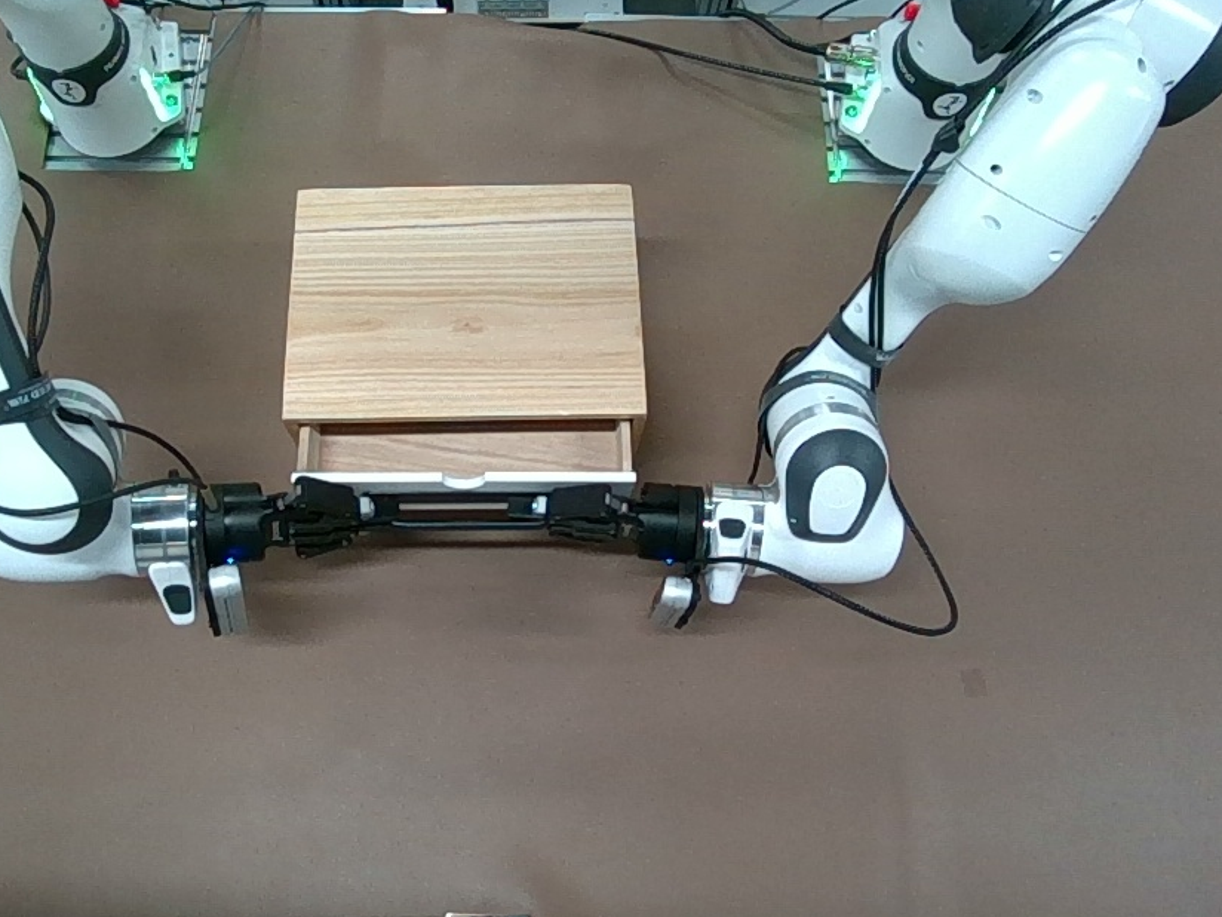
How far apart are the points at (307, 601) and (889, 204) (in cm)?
88.1
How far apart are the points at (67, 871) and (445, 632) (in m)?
0.454
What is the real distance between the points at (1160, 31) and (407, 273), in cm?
63.5
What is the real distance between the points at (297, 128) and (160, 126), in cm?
17.9
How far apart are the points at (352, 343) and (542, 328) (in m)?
0.186
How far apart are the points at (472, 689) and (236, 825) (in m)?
0.280
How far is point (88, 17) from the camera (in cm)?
110.8
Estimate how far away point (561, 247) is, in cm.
97.8
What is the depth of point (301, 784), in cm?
101.6
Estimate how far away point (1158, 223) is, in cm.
123.3
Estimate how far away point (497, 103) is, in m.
1.287
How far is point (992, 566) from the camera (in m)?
1.089
